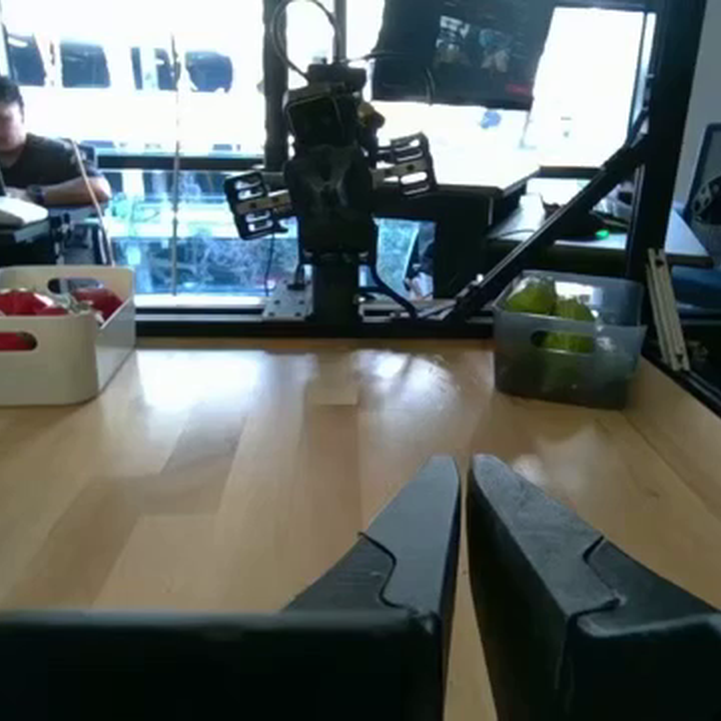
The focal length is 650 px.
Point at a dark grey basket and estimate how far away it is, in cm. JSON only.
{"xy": [581, 379], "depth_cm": 59.8}
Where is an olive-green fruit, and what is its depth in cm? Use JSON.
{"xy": [531, 299], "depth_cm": 65.7}
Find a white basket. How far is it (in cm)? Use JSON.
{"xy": [55, 373], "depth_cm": 55.6}
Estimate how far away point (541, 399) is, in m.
0.621
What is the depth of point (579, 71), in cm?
343.9
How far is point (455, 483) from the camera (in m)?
0.090
